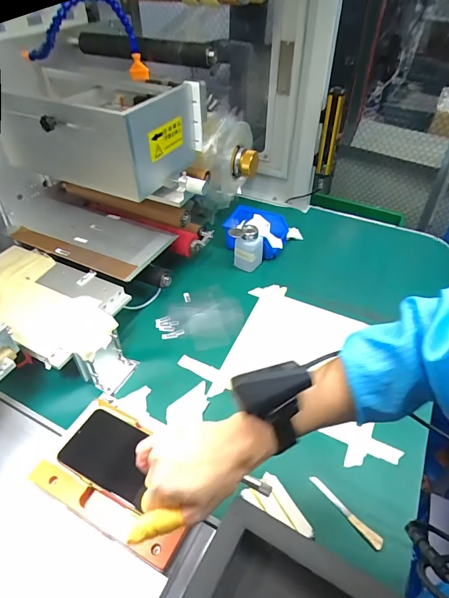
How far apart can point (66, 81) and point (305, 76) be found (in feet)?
1.65

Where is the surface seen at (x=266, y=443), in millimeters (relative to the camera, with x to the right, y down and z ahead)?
(37, 128, 335)

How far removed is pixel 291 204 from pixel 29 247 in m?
0.68

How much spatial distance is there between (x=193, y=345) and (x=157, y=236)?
22.5 centimetres

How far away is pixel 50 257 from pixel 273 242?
0.50 metres

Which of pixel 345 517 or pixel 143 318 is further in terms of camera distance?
pixel 143 318

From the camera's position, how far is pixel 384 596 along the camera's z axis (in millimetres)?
276

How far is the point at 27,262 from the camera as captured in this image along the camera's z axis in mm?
697

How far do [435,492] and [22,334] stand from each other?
1.11 meters

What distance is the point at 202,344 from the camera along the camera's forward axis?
2.377 ft

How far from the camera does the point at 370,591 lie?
27.8cm

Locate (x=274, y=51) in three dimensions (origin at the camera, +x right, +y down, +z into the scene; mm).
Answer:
(110, -541, 826)

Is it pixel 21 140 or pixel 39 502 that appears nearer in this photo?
pixel 39 502

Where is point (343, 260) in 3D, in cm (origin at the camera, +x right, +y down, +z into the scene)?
(28.7, -9.3, 91.1)

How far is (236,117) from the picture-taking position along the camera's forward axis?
84.8cm

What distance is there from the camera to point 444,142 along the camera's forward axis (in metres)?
1.05

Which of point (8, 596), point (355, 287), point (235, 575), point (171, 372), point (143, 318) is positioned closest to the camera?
point (235, 575)

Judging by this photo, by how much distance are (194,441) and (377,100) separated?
1204 mm

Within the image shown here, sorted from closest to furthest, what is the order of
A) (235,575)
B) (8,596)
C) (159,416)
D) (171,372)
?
1. (235,575)
2. (8,596)
3. (159,416)
4. (171,372)

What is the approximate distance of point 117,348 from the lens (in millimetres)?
666

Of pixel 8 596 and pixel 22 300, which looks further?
pixel 22 300

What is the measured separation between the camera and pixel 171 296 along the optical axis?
2.605ft

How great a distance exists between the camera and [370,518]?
50.8 centimetres
